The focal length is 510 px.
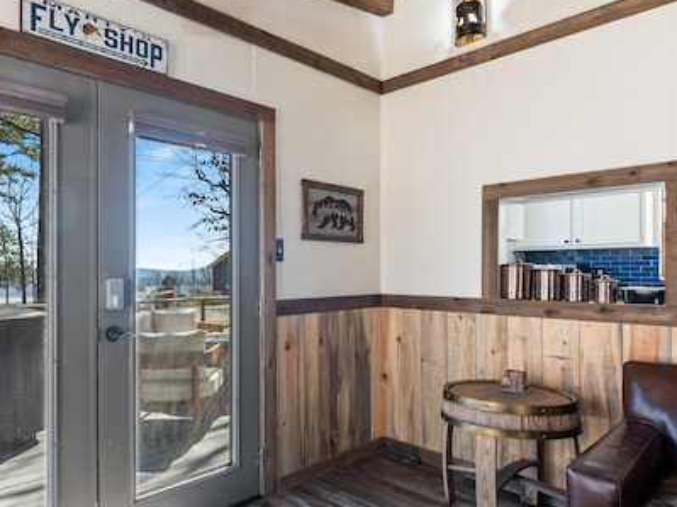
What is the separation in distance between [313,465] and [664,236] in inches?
90.4

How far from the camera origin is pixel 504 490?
10.3 ft

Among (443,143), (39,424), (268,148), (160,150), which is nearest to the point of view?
(39,424)

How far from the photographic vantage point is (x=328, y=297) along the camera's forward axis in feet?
11.1

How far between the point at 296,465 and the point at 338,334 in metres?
0.88

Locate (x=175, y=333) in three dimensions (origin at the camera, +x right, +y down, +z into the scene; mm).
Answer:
(-841, 410, 2498)

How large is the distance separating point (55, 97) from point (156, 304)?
104cm

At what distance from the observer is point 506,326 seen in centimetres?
328

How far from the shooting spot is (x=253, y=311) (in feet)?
9.41

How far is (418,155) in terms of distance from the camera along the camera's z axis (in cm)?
372

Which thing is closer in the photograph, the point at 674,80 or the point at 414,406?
the point at 674,80

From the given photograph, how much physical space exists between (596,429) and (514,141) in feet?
5.60

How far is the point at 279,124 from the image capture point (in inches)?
121

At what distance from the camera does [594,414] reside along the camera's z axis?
9.83 ft

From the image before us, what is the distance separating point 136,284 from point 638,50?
9.27 ft

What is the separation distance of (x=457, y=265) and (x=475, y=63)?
129 centimetres

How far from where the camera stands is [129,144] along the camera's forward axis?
89.8 inches

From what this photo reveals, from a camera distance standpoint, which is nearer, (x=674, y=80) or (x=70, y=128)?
(x=70, y=128)

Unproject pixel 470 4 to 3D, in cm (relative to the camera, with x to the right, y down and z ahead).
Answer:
(78, -152, 335)

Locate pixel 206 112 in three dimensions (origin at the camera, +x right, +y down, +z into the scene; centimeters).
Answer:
(-71, -75, 265)

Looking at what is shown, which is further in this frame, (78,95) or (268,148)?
(268,148)

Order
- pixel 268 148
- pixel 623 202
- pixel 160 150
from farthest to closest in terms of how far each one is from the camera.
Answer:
1. pixel 623 202
2. pixel 268 148
3. pixel 160 150

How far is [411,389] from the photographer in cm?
366
